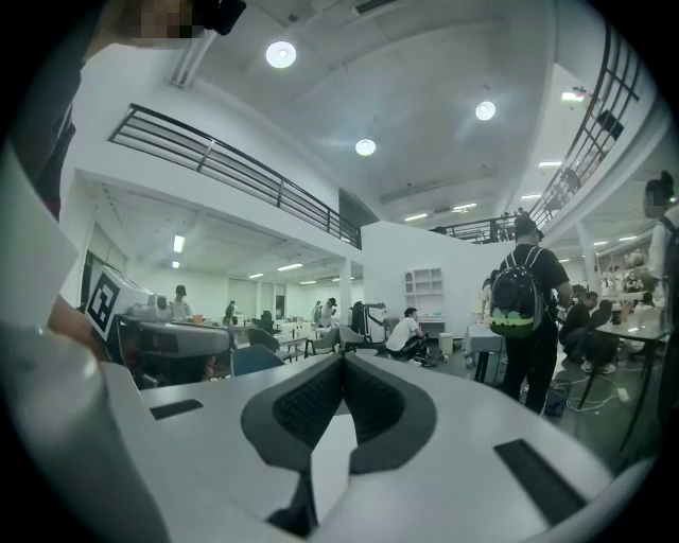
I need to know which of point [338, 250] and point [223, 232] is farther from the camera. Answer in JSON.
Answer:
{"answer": "point [338, 250]"}
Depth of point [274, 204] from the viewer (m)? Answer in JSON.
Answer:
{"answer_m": 3.51}
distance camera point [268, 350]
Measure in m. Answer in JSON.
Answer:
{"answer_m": 1.34}
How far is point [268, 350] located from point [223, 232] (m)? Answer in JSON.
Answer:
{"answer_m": 3.55}
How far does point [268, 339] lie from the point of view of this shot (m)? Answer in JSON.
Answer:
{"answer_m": 2.10}
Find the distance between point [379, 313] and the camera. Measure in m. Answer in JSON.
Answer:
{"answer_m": 4.15}
